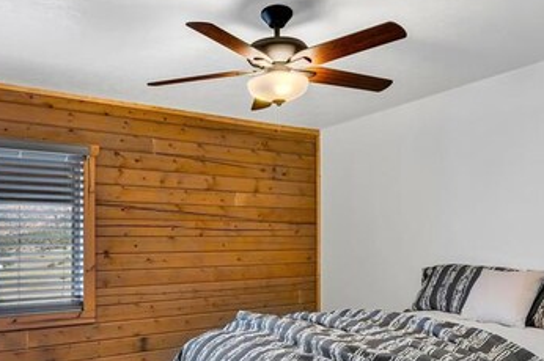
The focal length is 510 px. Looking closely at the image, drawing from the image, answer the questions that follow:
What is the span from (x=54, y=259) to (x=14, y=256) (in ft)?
0.89

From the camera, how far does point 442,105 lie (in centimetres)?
415

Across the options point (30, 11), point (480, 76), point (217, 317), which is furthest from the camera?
point (217, 317)

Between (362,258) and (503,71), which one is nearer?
(503,71)

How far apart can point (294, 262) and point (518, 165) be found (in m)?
2.31

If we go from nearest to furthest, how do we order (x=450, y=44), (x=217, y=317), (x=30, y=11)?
(x=30, y=11) < (x=450, y=44) < (x=217, y=317)

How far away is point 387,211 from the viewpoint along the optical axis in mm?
4538

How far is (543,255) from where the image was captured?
3.38 m

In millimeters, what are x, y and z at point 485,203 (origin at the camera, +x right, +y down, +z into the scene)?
(1553, 179, 3771)

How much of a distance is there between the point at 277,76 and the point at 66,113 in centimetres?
216

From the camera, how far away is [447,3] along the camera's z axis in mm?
2614

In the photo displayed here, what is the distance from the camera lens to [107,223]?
4005 mm

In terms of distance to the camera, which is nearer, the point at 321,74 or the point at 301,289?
the point at 321,74

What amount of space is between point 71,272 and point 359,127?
2.86 m

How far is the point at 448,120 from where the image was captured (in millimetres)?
4095

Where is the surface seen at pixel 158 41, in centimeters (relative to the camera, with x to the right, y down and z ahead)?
(-65, -78, 299)

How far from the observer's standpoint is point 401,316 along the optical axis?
2.82 m

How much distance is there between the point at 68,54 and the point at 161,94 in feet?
3.12

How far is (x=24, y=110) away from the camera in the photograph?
3754mm

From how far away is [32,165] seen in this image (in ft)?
12.1

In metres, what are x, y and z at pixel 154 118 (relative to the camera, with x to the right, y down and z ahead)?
(-0.99, -0.51, 4.33)

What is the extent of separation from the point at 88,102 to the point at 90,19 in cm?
143

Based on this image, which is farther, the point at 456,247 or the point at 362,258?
the point at 362,258
